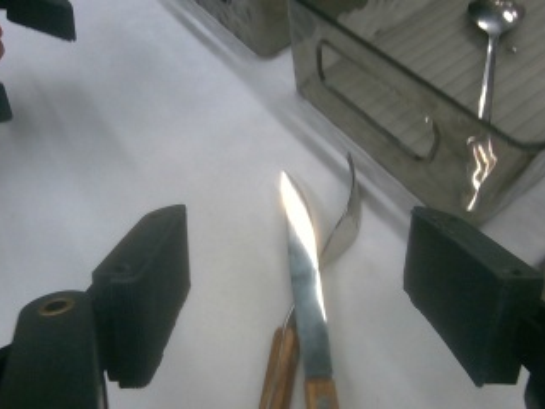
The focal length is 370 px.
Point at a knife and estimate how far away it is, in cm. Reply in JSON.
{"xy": [321, 389], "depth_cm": 15.8}
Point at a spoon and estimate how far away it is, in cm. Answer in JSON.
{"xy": [491, 21], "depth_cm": 26.2}
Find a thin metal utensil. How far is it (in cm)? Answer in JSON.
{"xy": [285, 345], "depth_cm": 17.0}
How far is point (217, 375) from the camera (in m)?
0.180
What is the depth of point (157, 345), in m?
0.075
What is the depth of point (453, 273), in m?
0.081
